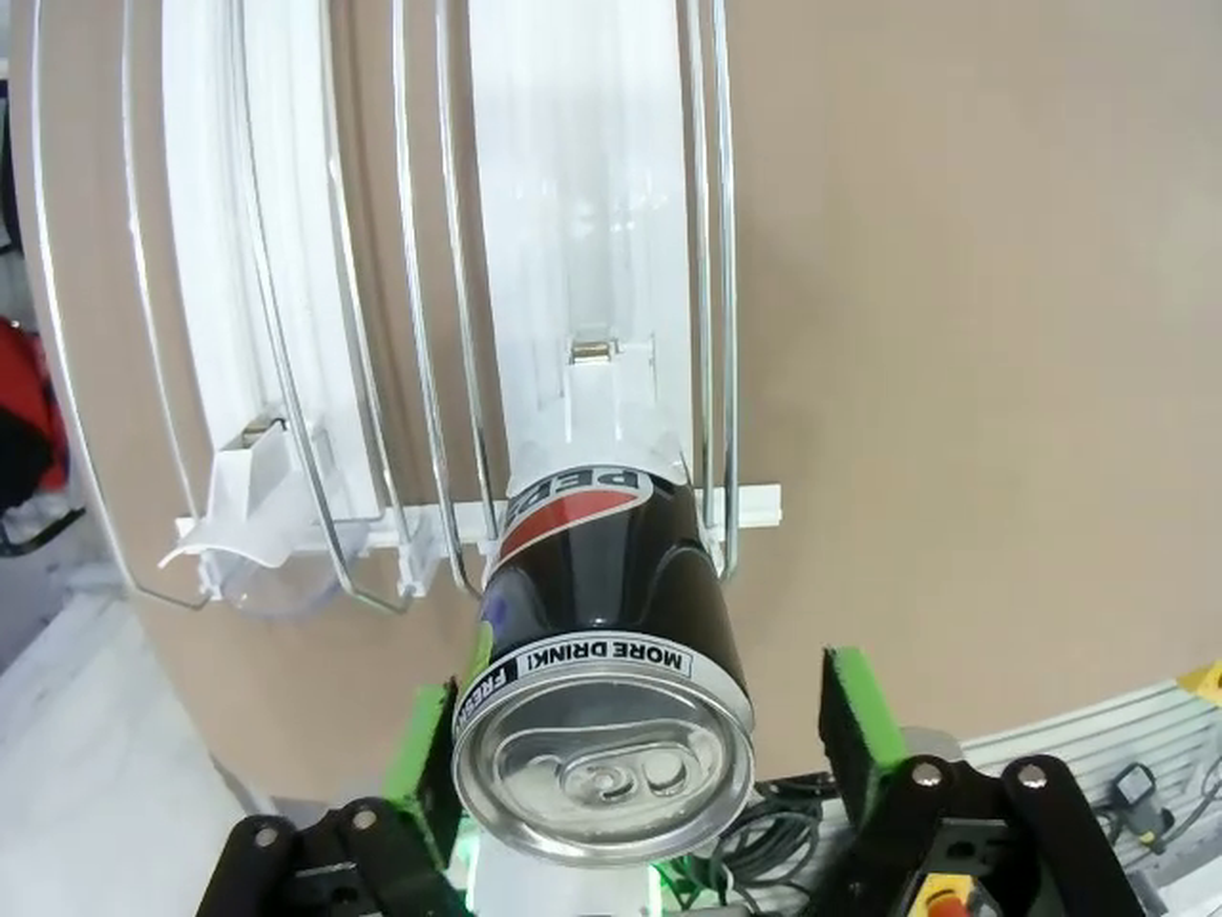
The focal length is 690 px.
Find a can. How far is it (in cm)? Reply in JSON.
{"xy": [604, 721], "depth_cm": 11.1}
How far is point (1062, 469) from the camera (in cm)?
25.7
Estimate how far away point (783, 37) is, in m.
0.188
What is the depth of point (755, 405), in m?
0.243
